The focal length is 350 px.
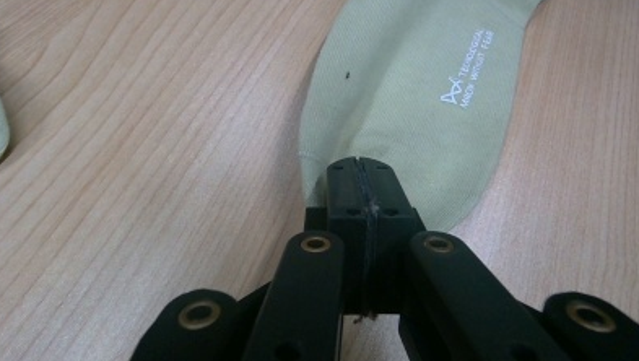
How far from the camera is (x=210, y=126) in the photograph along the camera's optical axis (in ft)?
0.407

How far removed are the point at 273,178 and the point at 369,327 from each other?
0.178 ft

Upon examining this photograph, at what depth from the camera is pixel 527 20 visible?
0.152m

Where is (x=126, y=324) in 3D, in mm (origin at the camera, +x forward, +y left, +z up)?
(97, 53, -39)

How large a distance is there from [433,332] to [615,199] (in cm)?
10.1

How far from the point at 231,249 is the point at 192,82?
6.6 cm

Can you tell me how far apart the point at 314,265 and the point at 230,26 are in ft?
0.384

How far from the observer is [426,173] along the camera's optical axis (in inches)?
4.05

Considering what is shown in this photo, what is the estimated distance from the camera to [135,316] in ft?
0.322

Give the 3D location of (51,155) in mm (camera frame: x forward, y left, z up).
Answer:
(117, 89, 8)

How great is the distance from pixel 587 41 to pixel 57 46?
219mm

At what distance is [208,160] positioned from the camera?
0.390 feet

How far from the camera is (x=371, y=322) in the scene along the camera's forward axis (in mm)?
96

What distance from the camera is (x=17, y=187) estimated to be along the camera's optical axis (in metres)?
0.112

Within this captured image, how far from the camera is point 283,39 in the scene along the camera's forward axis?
14.2 centimetres

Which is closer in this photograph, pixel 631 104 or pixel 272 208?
pixel 272 208

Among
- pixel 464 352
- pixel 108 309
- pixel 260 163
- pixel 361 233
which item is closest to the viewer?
pixel 464 352

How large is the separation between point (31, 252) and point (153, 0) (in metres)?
0.107

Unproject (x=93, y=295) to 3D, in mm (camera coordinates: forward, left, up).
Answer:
(100, 64, -32)

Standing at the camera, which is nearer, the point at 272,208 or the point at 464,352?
the point at 464,352

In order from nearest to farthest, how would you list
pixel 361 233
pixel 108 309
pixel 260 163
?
pixel 361 233 < pixel 108 309 < pixel 260 163

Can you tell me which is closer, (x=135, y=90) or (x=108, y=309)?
(x=108, y=309)

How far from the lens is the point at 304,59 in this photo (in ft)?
0.453
